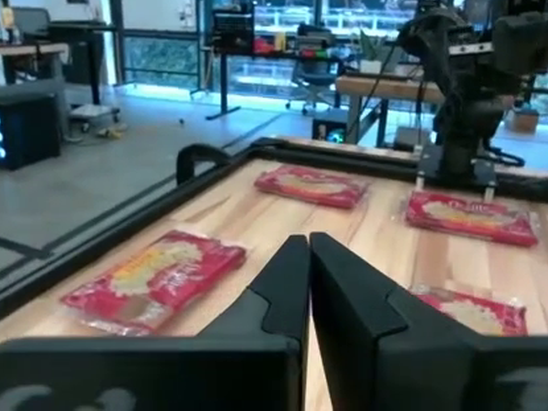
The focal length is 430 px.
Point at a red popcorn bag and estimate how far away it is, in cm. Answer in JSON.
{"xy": [126, 303], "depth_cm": 38.2}
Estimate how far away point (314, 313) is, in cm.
9.3
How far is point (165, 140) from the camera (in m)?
3.894
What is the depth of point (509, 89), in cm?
57.6
